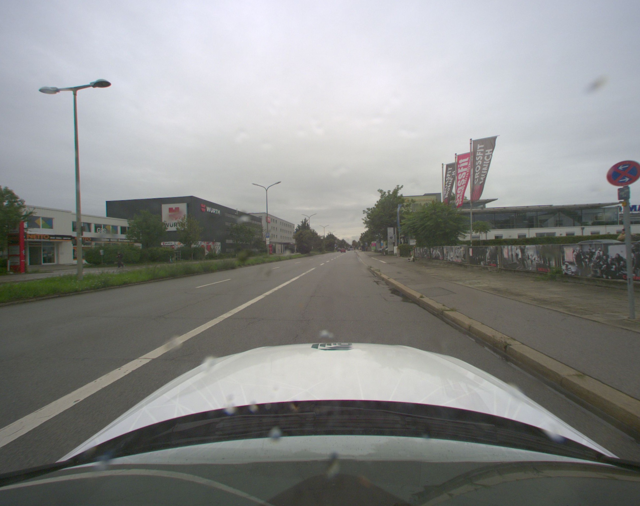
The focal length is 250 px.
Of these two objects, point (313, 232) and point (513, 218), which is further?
point (313, 232)

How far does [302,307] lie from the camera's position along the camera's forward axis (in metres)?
7.08

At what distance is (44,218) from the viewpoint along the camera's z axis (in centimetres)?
3481

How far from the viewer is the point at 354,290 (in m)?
9.88

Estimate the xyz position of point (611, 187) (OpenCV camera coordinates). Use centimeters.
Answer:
(503, -111, 411)

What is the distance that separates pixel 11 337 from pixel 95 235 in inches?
1936

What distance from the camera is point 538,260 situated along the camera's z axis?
344 inches

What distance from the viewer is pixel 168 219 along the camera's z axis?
49887 mm

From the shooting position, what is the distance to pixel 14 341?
189 inches

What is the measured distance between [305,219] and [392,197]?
2159 cm

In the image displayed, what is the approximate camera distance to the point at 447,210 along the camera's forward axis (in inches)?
728

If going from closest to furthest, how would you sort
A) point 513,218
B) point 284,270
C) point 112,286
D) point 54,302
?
1. point 54,302
2. point 112,286
3. point 284,270
4. point 513,218

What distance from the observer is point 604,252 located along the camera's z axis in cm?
651

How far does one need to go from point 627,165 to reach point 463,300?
408 centimetres

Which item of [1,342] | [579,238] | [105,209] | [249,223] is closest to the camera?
[1,342]

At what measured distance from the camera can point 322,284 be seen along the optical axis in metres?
12.1

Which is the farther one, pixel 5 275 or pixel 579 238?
pixel 579 238

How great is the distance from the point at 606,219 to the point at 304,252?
2125 inches

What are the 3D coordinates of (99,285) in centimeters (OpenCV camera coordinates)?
(-894, 127, 1044)

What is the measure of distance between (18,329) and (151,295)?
4.22 metres

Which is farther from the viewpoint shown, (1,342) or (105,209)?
(105,209)

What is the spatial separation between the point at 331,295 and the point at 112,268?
1357 inches

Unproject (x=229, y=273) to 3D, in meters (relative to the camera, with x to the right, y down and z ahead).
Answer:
(-6.67, 1.48, 18.80)
